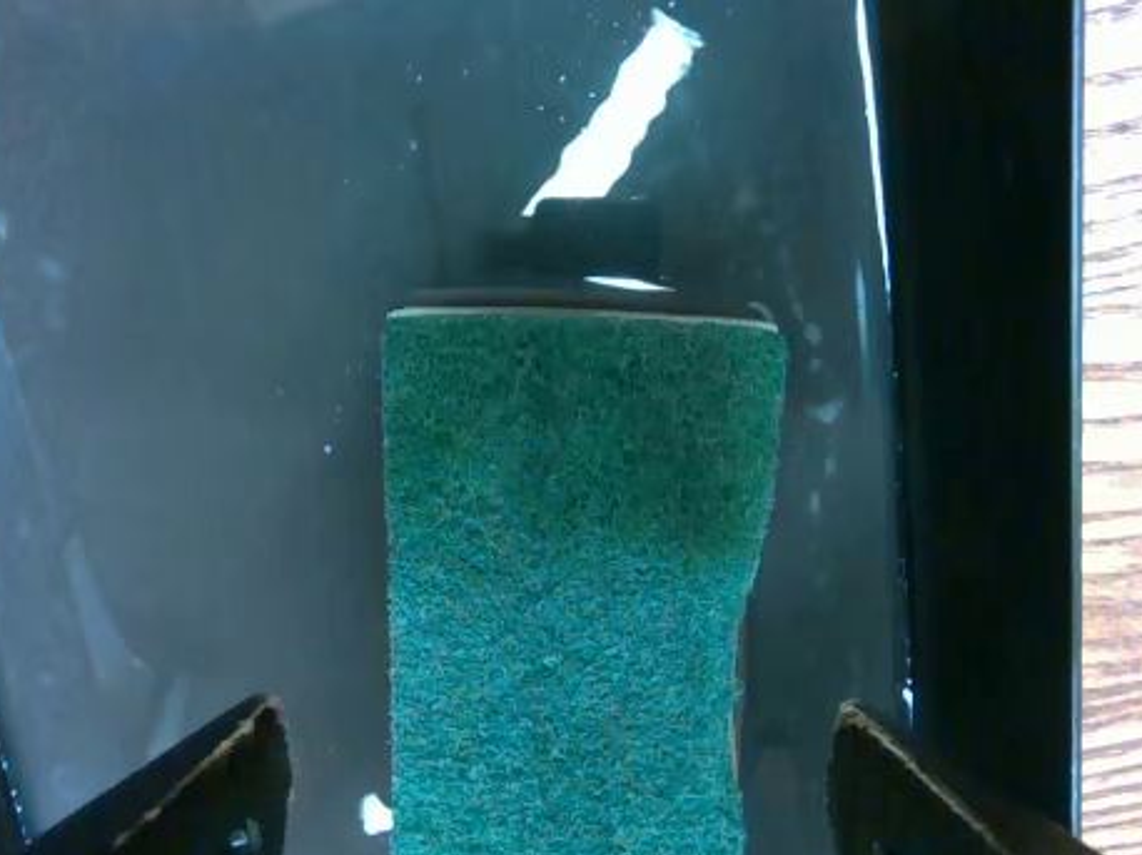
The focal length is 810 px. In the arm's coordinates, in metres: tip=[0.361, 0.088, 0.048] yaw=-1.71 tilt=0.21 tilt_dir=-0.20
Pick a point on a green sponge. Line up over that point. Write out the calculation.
Green sponge: pixel (582, 425)
Where the gripper would land: (554, 662)
Offset right in the picture ≈ 0.003 m
Offset up in the picture ≈ 0.035 m
Picture right, in the arm's axes = (cos(yaw), sin(yaw)) = (cos(-1.71), sin(-1.71)) = (-0.139, -0.990)
Picture up, in the arm's axes = (-sin(yaw), cos(yaw)) = (0.990, -0.139)
Move = offset right × picture right + offset up × picture up = 0.003 × (-0.139, -0.990) + 0.035 × (0.990, -0.139) = (0.034, -0.008) m
New position = tip + move = (0.361, 0.088) + (0.034, -0.008) = (0.395, 0.080) m
Distance to move = √(0.034² + (-0.008)²) = 0.035 m
Lined up already (within 0.02 m)? 0.035 ≥ 0.02, so no
